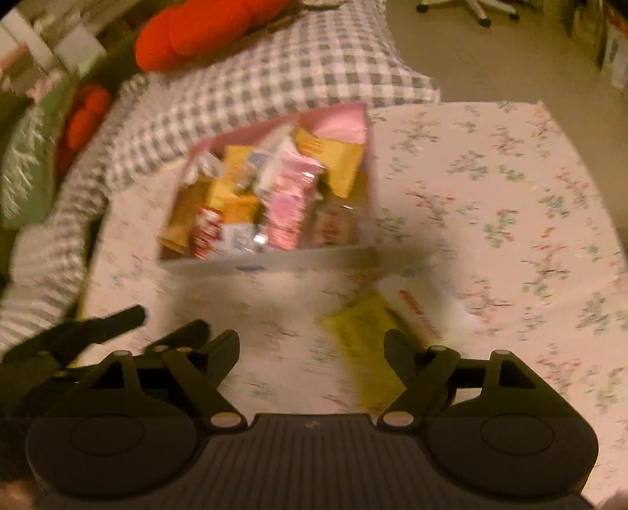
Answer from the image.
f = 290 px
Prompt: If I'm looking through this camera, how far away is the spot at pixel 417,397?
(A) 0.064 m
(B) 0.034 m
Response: (A)

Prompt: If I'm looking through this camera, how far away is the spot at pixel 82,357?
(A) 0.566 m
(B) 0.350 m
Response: (B)

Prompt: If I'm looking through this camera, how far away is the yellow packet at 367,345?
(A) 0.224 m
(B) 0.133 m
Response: (A)

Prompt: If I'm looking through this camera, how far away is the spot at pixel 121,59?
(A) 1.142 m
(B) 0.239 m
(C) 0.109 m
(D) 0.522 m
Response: (D)

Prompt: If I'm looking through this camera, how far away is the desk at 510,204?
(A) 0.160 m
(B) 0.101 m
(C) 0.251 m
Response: (C)

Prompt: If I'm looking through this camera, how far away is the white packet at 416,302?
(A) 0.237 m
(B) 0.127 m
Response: (A)

